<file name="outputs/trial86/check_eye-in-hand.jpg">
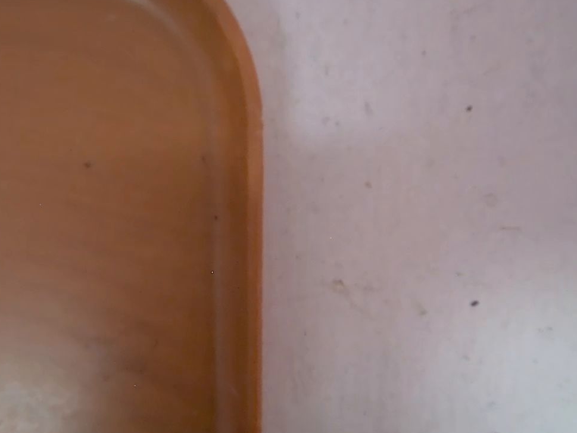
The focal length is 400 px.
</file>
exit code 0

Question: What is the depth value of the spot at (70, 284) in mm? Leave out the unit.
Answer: 83

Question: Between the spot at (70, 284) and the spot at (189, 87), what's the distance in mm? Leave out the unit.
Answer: 48

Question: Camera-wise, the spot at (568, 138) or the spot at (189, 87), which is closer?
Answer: spot at (189, 87)

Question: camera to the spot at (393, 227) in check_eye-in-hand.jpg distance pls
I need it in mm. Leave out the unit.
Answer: 99

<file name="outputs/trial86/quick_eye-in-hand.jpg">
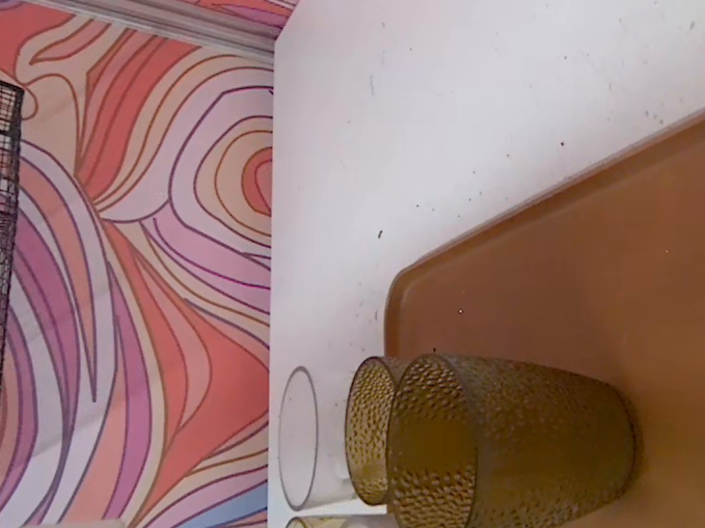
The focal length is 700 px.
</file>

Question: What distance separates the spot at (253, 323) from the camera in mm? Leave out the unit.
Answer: 941

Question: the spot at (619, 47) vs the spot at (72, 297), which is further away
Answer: spot at (72, 297)

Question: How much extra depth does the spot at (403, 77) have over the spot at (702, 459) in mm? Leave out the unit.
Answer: 318

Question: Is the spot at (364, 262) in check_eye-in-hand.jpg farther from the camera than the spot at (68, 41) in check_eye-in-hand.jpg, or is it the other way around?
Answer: spot at (364, 262) in check_eye-in-hand.jpg

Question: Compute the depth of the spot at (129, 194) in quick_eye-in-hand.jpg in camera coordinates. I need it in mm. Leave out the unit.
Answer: 927

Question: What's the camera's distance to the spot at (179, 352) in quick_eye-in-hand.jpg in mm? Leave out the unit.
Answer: 905

